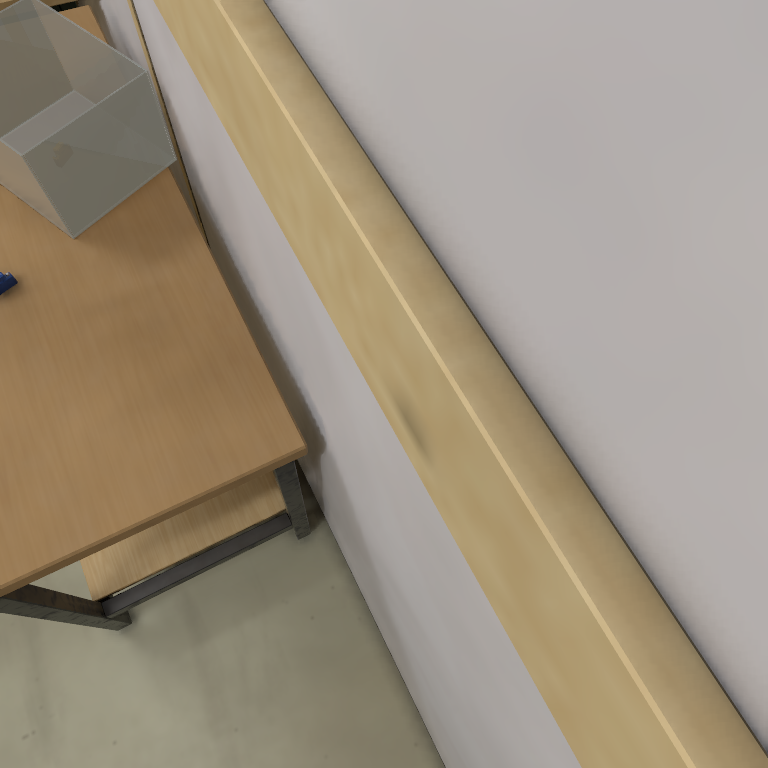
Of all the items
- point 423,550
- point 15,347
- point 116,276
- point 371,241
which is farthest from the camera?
point 116,276

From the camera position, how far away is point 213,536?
1458 millimetres

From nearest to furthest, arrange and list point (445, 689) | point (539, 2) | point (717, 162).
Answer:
point (717, 162), point (539, 2), point (445, 689)

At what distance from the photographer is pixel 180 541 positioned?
4.752 feet

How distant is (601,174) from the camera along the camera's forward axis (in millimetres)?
180

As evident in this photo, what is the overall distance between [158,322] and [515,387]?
2.925ft

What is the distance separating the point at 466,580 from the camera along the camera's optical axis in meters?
0.529

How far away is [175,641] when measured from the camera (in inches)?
61.07

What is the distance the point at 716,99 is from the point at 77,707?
1.795 metres

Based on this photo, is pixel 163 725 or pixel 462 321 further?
pixel 163 725

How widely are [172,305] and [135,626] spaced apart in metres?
0.960

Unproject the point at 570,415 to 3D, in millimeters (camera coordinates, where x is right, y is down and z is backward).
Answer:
(79, 13, -253)

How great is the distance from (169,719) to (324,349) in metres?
1.257

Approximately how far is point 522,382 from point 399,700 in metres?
1.485

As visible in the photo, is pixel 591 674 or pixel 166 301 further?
pixel 166 301

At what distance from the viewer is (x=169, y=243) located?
1.112 meters

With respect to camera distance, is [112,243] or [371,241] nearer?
[371,241]

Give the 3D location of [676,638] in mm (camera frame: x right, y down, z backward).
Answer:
(116, 101, -237)

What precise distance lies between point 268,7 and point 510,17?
262 millimetres

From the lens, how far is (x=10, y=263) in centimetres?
107.1

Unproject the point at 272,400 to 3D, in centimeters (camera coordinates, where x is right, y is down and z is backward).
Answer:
(-18.5, 2.7, -99.2)

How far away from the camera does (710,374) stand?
0.173m

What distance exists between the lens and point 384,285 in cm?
30.9
